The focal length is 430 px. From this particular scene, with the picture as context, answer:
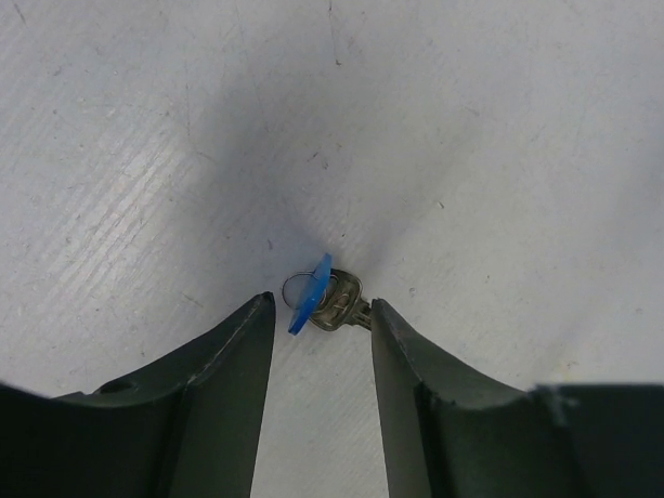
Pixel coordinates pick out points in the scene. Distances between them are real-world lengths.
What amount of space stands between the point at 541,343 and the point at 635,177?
9.0 cm

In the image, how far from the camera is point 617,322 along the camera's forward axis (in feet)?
0.71

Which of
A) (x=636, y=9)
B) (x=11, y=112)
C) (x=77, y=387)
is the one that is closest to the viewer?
(x=11, y=112)

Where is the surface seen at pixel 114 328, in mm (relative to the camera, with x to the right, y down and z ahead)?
(-80, 29, 156)

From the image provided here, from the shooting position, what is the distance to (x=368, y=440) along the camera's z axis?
19.4 cm

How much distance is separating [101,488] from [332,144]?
0.13 meters

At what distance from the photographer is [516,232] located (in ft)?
0.62

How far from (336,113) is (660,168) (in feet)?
0.53

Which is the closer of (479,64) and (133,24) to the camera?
(133,24)

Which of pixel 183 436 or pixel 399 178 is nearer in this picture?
pixel 183 436

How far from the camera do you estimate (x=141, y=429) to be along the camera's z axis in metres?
0.05

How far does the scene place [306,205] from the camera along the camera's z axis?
16.3cm

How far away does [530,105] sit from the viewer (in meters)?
0.18

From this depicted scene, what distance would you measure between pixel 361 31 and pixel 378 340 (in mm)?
111

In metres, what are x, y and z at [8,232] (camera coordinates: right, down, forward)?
(-0.108, -0.006, 0.141)

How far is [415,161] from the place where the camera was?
0.17 metres

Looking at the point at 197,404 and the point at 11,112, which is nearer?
the point at 197,404

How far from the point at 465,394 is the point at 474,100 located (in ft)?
0.45

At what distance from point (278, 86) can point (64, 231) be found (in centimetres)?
8.9

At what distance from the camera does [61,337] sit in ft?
0.50

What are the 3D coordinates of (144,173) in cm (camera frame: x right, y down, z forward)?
(-6.5, -2.6, 14.7)

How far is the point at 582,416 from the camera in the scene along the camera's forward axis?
32 millimetres

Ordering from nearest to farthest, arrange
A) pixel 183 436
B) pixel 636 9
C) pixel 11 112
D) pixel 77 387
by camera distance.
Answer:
pixel 183 436 → pixel 11 112 → pixel 77 387 → pixel 636 9
